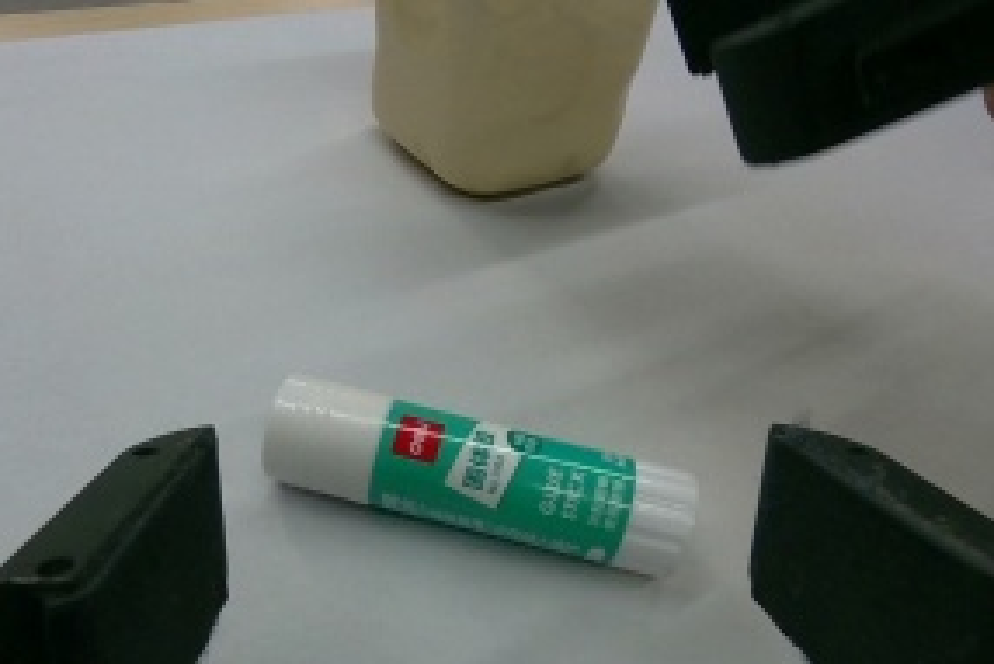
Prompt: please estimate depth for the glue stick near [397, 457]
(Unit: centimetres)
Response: 16.7 centimetres.

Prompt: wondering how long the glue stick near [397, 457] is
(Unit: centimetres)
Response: 9.6 centimetres.

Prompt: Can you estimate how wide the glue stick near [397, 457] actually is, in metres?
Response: 0.023 metres.

